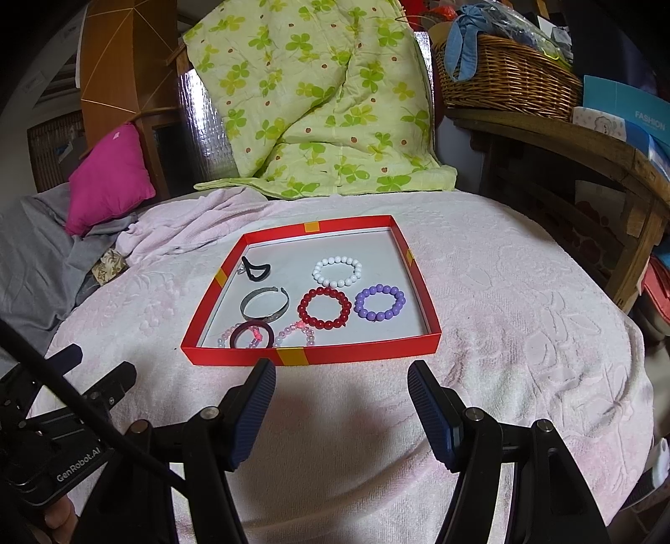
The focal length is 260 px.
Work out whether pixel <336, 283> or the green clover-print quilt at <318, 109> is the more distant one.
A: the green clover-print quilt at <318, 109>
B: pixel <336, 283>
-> A
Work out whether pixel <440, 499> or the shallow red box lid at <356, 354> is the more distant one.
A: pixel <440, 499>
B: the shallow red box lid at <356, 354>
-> B
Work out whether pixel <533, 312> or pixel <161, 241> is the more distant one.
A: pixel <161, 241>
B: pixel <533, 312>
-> A
